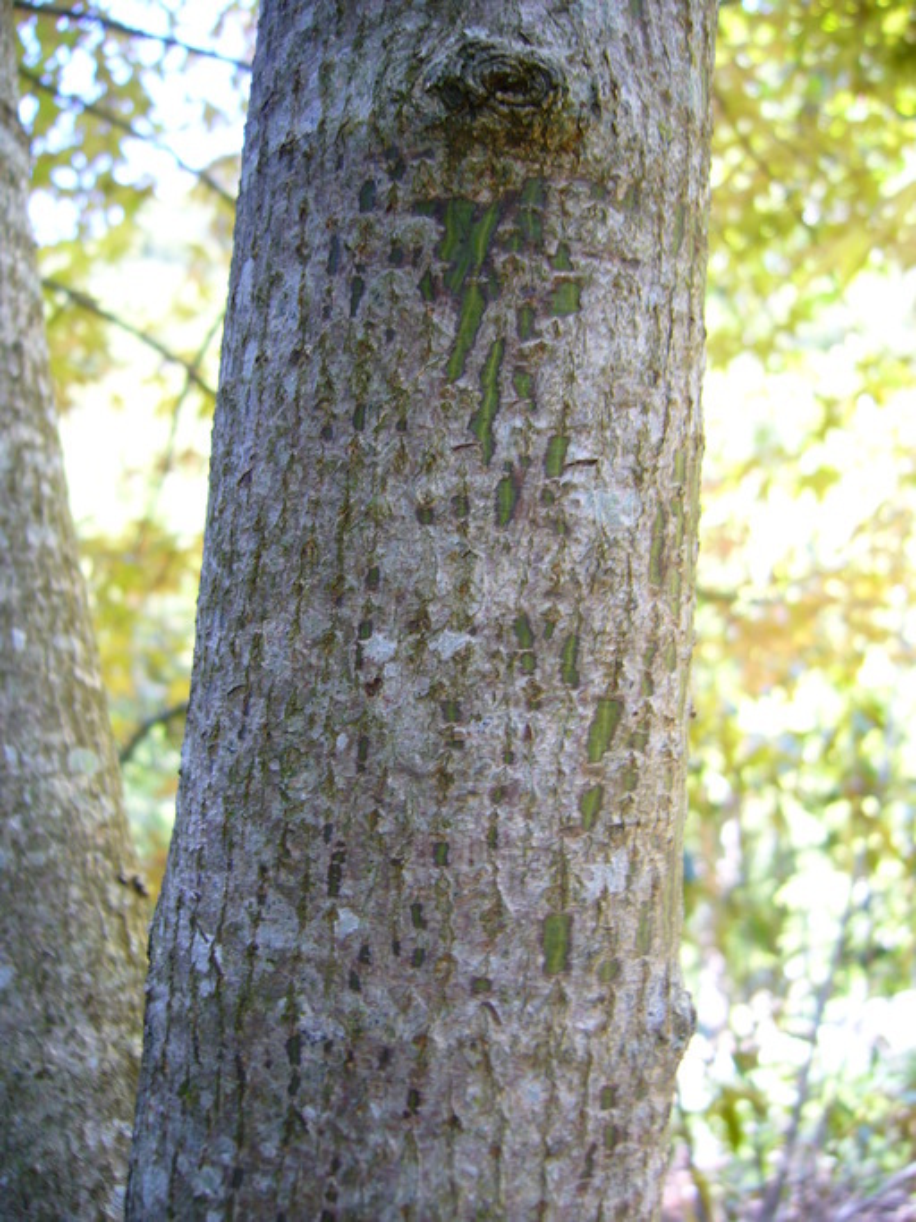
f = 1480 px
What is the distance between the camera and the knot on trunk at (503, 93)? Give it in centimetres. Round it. 52
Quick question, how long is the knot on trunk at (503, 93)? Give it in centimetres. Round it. 6
